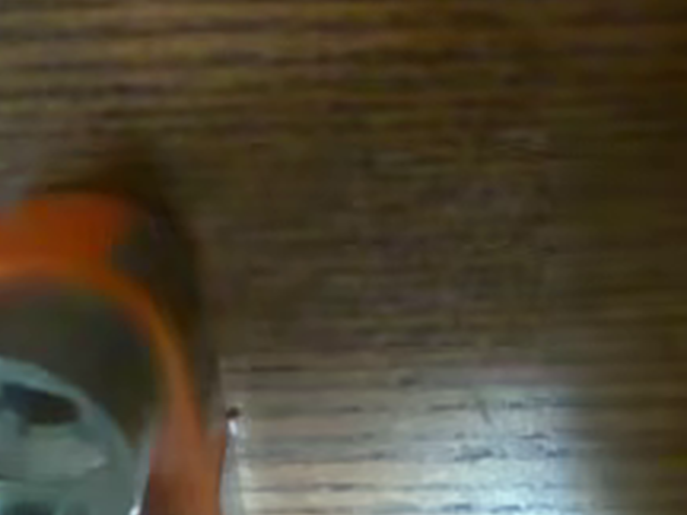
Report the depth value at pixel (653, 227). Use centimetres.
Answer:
7.4 cm
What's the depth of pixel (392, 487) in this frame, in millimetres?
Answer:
85 mm
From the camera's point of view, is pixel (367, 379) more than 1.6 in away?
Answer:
yes
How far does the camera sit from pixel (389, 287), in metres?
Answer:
0.077 m
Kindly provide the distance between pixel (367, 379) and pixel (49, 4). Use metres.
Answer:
0.036 m
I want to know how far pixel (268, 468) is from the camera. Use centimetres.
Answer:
8.4 cm
